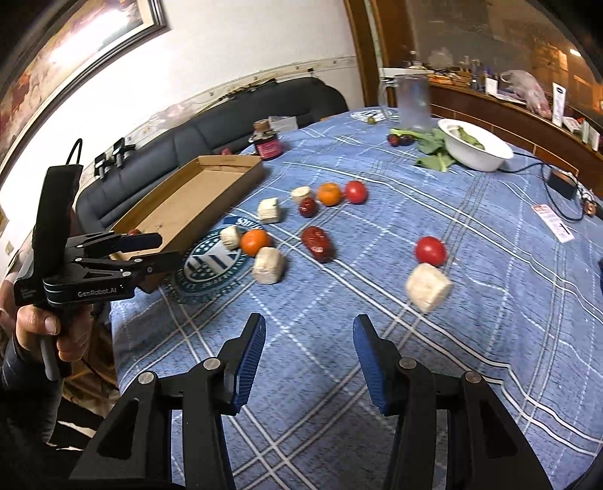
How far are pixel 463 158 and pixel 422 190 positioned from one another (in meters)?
0.130

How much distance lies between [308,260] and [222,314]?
10.7 cm

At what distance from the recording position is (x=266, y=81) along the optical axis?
1.132m

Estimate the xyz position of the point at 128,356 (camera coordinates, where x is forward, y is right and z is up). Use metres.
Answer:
(0.192, -0.207, -0.112)

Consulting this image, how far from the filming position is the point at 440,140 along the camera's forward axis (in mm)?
373

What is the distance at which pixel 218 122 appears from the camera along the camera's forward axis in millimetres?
1042

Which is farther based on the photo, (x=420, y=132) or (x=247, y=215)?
(x=420, y=132)

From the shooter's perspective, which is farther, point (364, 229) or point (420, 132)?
point (420, 132)

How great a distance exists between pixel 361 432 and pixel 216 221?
13.05 inches

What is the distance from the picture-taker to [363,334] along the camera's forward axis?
0.101 metres

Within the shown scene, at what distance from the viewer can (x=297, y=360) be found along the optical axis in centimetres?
17.6

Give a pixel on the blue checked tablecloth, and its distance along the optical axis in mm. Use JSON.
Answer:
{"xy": [490, 302], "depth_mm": 164}

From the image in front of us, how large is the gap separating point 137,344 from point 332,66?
6.045 feet

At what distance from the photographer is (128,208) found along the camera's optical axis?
100.2cm

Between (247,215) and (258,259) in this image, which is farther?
(247,215)

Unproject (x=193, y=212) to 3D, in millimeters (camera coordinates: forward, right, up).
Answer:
(368, -200, 82)

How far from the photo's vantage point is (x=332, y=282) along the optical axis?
223 millimetres

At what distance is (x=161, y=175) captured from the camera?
1022mm
